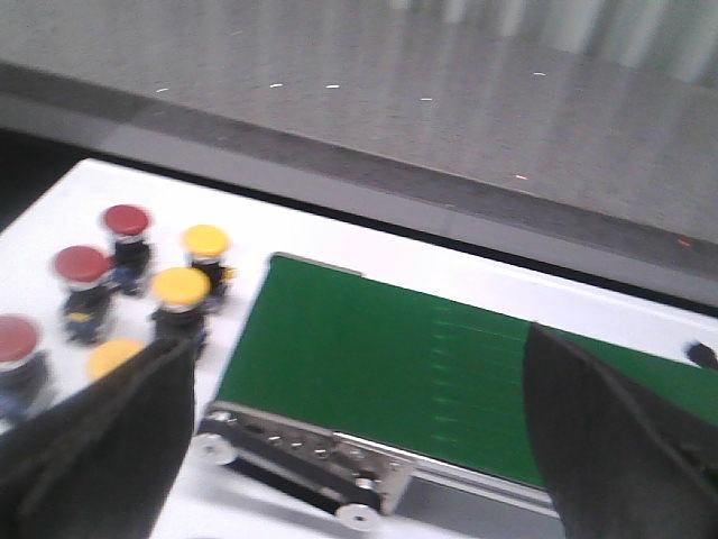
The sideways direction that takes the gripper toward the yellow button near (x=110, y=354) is left.
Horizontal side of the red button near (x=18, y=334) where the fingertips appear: right
